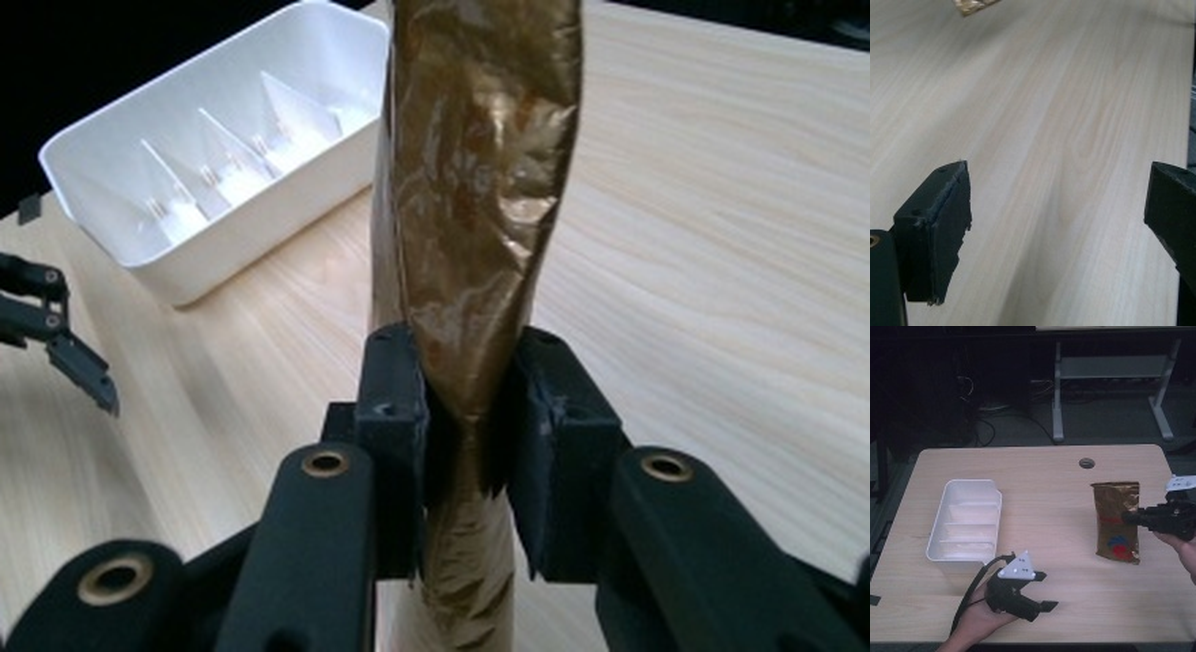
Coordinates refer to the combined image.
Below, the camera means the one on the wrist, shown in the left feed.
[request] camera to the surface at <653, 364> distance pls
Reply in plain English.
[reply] In this image, the depth of the surface at <653, 364> is roughly 28.8 cm.
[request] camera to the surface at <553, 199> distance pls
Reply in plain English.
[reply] In this image, the depth of the surface at <553, 199> is roughly 6.9 cm.
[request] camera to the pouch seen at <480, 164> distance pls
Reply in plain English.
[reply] In this image, the depth of the pouch seen at <480, 164> is roughly 7.1 cm.
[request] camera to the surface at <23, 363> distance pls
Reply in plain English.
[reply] In this image, the depth of the surface at <23, 363> is roughly 39.9 cm.
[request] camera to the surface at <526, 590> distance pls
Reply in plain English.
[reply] In this image, the depth of the surface at <526, 590> is roughly 23.5 cm.
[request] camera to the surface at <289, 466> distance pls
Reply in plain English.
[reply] In this image, the depth of the surface at <289, 466> is roughly 6.8 cm.
